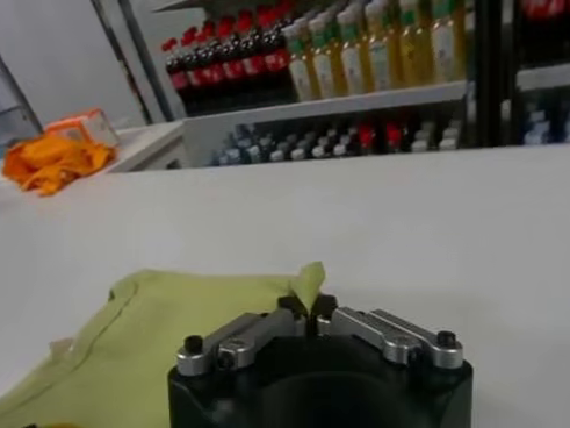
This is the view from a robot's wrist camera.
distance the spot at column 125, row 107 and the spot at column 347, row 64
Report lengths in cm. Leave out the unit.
171.1
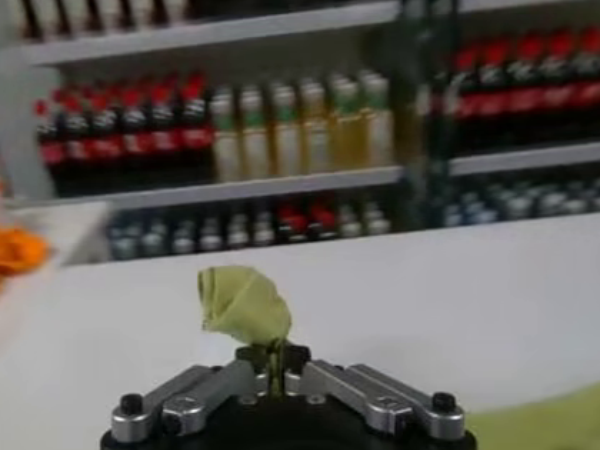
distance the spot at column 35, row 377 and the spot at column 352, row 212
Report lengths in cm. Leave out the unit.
100.2
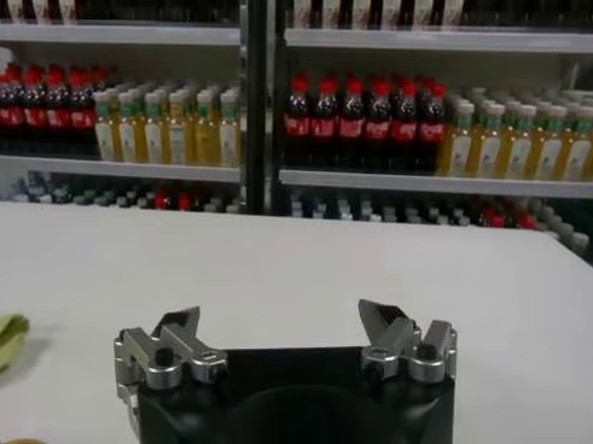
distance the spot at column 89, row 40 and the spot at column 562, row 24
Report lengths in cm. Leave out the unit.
119.0
